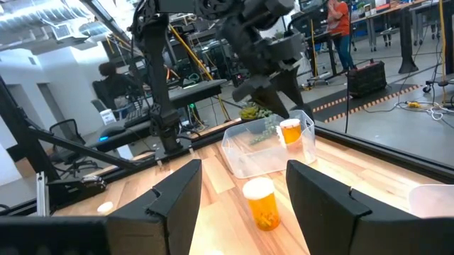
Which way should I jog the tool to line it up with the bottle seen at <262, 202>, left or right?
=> right
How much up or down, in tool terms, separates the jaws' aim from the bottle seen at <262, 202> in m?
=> down 0.155
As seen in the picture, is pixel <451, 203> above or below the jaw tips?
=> below
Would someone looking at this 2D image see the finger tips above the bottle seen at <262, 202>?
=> yes
